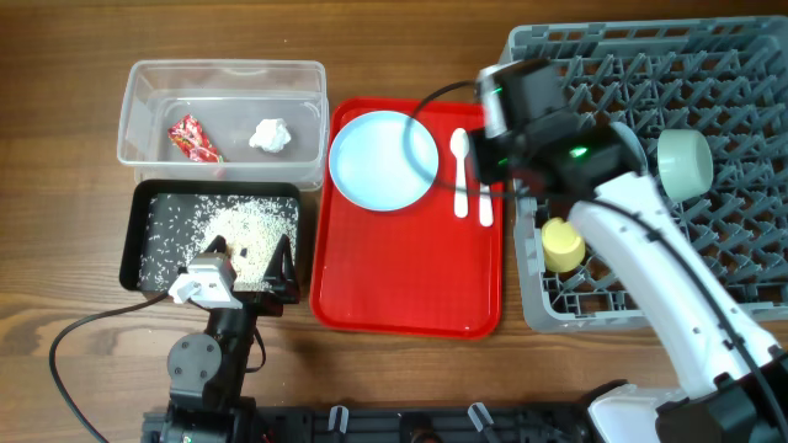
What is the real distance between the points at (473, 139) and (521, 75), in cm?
14.1
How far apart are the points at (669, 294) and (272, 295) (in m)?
0.469
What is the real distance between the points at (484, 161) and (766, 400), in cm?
35.5
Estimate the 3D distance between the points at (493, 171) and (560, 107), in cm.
14.5
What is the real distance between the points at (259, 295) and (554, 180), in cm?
37.3
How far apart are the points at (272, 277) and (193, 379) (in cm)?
15.1
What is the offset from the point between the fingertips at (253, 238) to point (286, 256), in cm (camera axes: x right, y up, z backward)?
4.8, -2.4, 1.8
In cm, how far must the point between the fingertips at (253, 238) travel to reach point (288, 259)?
6.1
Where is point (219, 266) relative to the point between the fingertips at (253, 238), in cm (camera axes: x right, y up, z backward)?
-4.8, -3.9, -1.1
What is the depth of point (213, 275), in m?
0.759
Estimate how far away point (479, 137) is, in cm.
65.0
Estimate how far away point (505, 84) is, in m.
0.538
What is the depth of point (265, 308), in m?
0.691
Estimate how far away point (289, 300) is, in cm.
72.3
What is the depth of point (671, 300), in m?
0.427
